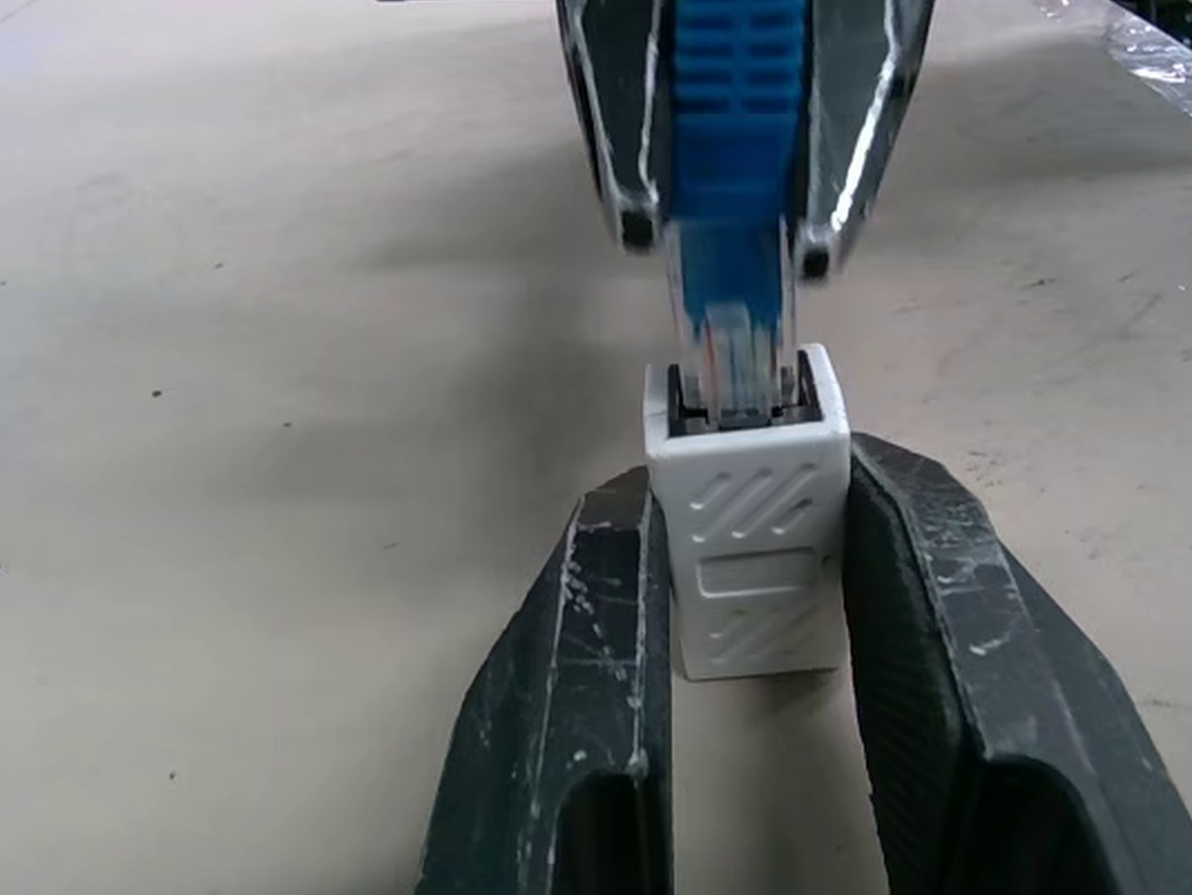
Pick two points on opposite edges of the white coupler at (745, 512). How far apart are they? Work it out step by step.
Physical size ~ 1.8 cm
Edges: (667, 519), (845, 505)
Size in pixels = sqrt((845 - 667)**2 + (519 - 505)**2) = 179 px
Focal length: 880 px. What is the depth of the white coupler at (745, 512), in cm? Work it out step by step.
Distance from the camera = focal length * physical size / size in pixels = 880 * 1.8 / 179 = 8.8 cm
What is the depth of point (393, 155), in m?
0.200
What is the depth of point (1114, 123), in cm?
18.6
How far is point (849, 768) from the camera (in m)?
0.087
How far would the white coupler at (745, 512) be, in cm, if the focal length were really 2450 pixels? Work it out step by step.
Distance from the camera = focal length * physical size / size in pixels = 2450 * 1.8 / 179 = 24.6 cm
